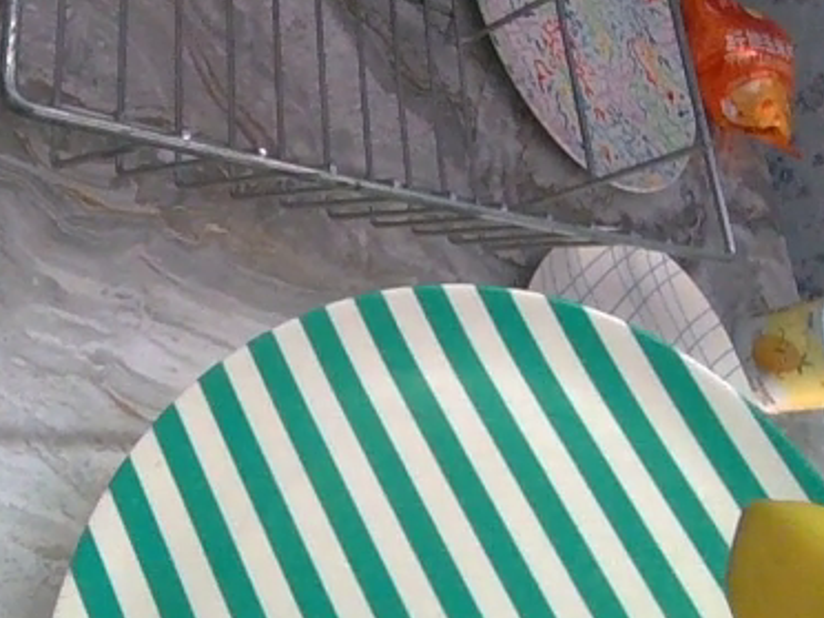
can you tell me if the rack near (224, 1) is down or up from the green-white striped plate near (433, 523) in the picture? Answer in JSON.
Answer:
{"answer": "up"}
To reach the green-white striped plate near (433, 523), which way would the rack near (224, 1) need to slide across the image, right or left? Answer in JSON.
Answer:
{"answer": "right"}
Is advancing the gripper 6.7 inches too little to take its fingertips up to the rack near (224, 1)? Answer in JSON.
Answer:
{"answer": true}
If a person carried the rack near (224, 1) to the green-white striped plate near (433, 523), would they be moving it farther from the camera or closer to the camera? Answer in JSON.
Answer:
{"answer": "closer"}
